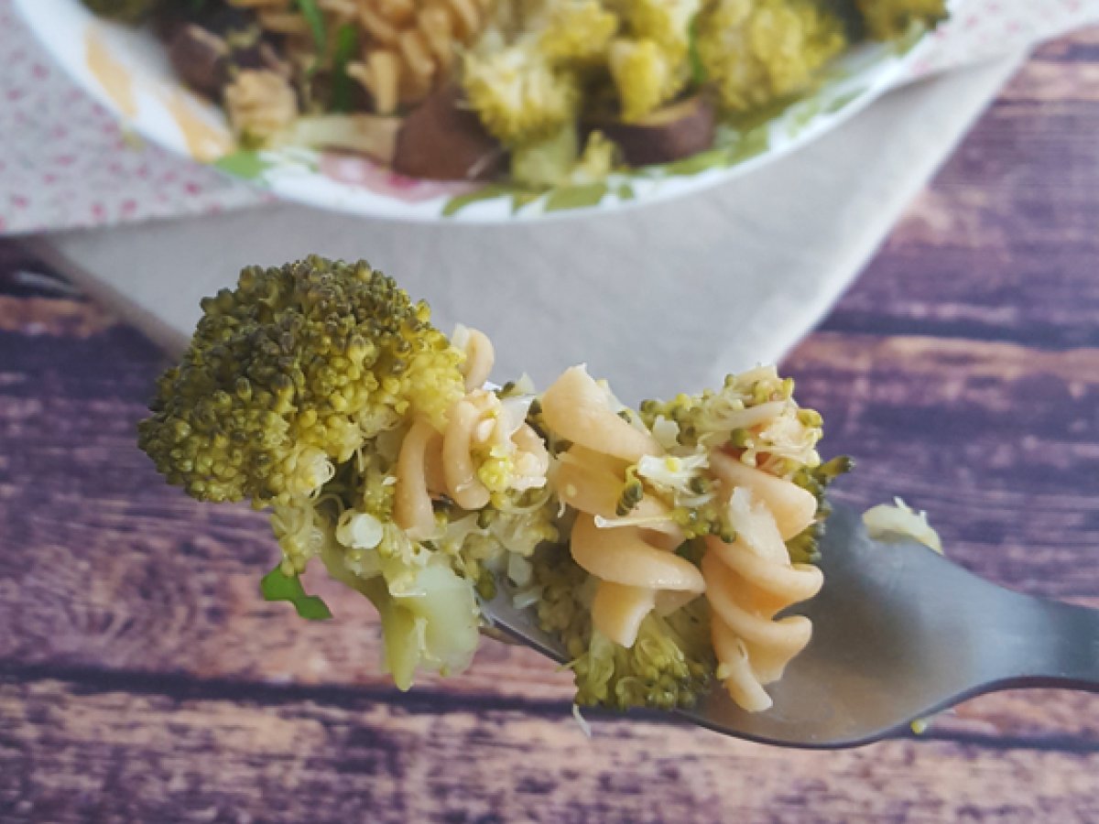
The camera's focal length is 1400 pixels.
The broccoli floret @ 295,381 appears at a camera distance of 17.2 cm.
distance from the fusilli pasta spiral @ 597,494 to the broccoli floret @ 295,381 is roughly 4.4 cm
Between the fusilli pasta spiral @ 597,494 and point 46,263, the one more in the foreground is the fusilli pasta spiral @ 597,494.
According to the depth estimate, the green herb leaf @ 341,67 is 28.1 cm from the camera.
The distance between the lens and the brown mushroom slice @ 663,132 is 26.4 cm.
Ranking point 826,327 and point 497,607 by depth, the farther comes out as point 826,327.
